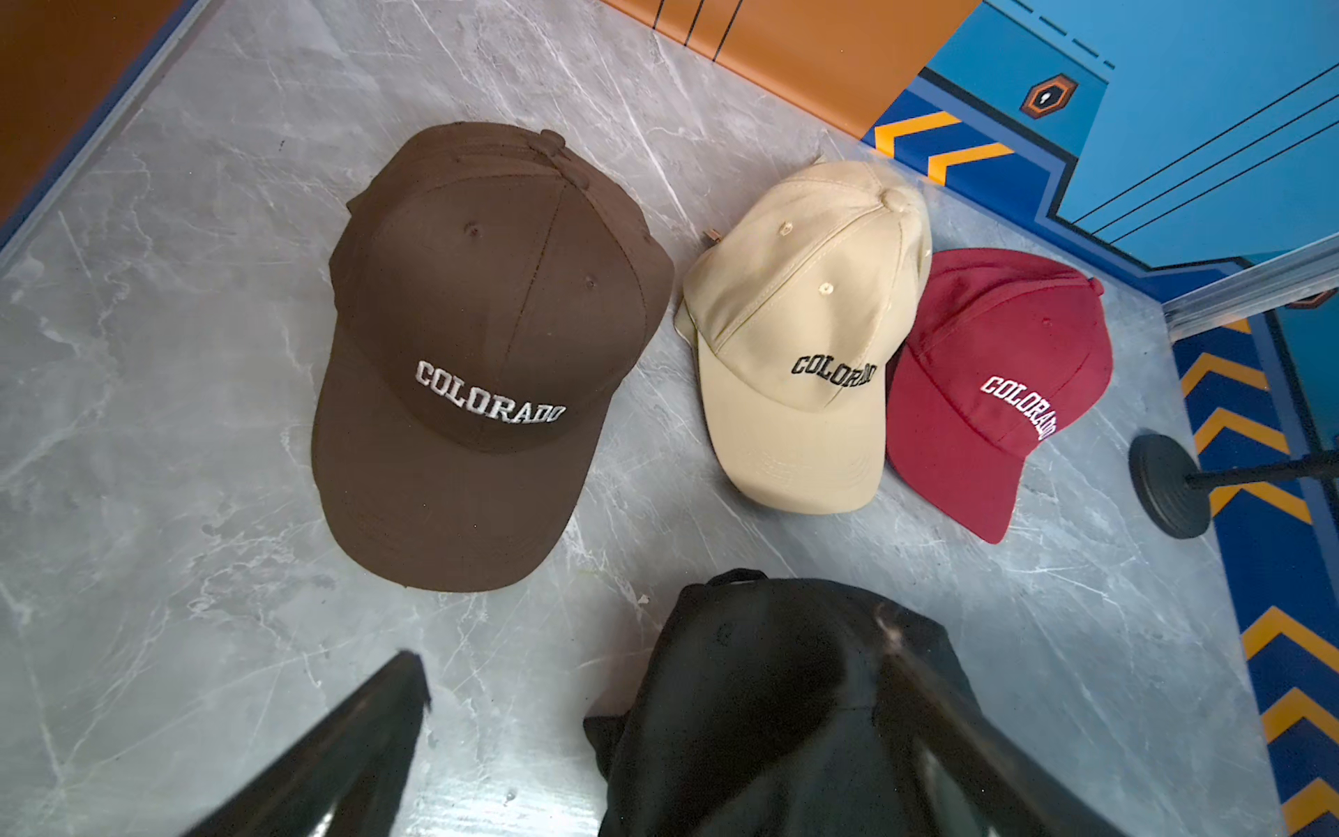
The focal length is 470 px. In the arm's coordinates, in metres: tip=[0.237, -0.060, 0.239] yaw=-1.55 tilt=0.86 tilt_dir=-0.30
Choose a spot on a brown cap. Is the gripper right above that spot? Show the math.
Brown cap: pixel (504, 271)
Where the gripper would land: (529, 613)
Gap right in the image ≈ -0.038 m
Gap up in the image ≈ 0.144 m
Image right, in the arm's axes = (cos(yaw), sin(yaw)) = (cos(-1.55), sin(-1.55)) = (0.021, -1.000)
Image up, in the arm's axes = (-sin(yaw), cos(yaw)) = (1.000, 0.021)
Move = gap right × image right + gap up × image up = -0.038 × (0.021, -1.000) + 0.144 × (1.000, 0.021) = (0.143, 0.041) m
Goal = tip + move = (0.237, -0.060) + (0.143, 0.041) = (0.380, -0.019) m
Distance to move = √(0.143² + 0.041²) = 0.149 m
Lined up (within 0.02 m)? 0.149 ≥ 0.02, so no
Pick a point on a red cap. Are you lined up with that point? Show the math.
Red cap: pixel (1001, 373)
Where the gripper would land: (529, 613)
Gap right in the image ≈ 0.362 m
Gap up in the image ≈ 0.173 m
Image right, in the arm's axes = (cos(yaw), sin(yaw)) = (cos(-1.55), sin(-1.55)) = (0.021, -1.000)
Image up, in the arm's axes = (-sin(yaw), cos(yaw)) = (1.000, 0.021)
Move = gap right × image right + gap up × image up = 0.362 × (0.021, -1.000) + 0.173 × (1.000, 0.021) = (0.181, -0.358) m
Goal = tip + move = (0.237, -0.060) + (0.181, -0.358) = (0.418, -0.418) m
Distance to move = √(0.181² + (-0.358)²) = 0.401 m
Lined up (within 0.02 m)? 0.401 ≥ 0.02, so no
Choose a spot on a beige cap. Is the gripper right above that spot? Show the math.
Beige cap: pixel (797, 309)
Where the gripper would land: (529, 613)
Gap right in the image ≈ 0.152 m
Gap up in the image ≈ 0.183 m
Image right, in the arm's axes = (cos(yaw), sin(yaw)) = (cos(-1.55), sin(-1.55)) = (0.021, -1.000)
Image up, in the arm's axes = (-sin(yaw), cos(yaw)) = (1.000, 0.021)
Move = gap right × image right + gap up × image up = 0.152 × (0.021, -1.000) + 0.183 × (1.000, 0.021) = (0.186, -0.148) m
Goal = tip + move = (0.237, -0.060) + (0.186, -0.148) = (0.423, -0.208) m
Distance to move = √(0.186² + (-0.148)²) = 0.238 m
Lined up (within 0.02 m)? 0.238 ≥ 0.02, so no
